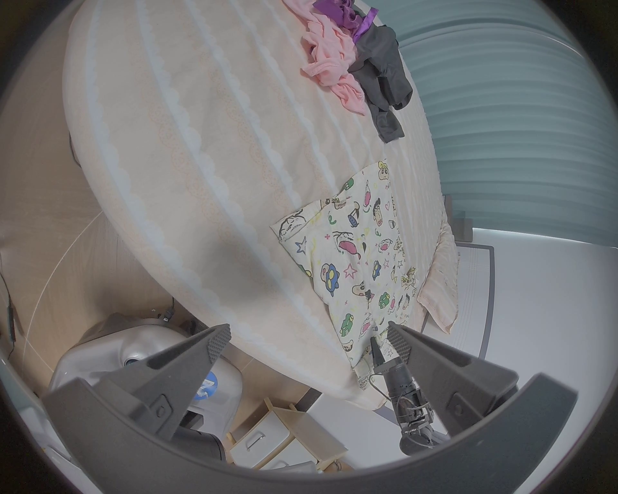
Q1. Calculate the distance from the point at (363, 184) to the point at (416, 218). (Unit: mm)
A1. approximately 403 millimeters

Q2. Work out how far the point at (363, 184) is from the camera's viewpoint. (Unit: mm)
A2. approximately 297 millimeters

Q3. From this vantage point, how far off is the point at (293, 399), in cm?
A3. approximately 85.8 centimeters

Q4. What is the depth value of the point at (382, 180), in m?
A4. approximately 0.339 meters

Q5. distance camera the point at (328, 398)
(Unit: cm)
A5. approximately 83.8 centimeters

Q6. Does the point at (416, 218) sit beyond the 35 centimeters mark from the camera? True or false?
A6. true

